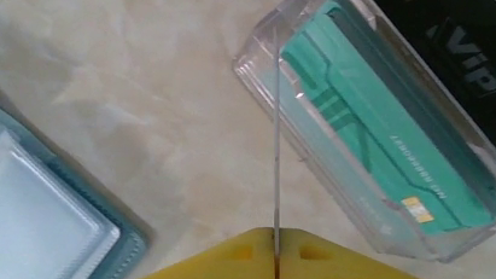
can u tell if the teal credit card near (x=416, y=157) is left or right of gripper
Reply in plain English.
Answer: Hmm, right.
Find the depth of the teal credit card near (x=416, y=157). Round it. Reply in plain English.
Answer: I'd estimate 6 inches.
